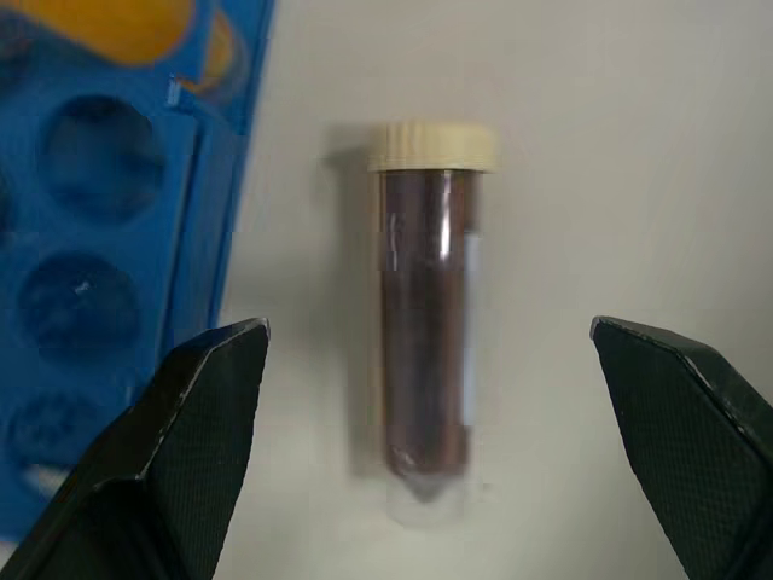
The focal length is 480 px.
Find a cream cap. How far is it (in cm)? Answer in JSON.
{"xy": [414, 144], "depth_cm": 12.7}
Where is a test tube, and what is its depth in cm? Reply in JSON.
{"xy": [428, 166], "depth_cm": 12.8}
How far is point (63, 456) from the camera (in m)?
0.121
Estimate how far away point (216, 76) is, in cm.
11.8
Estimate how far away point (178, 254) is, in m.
0.115
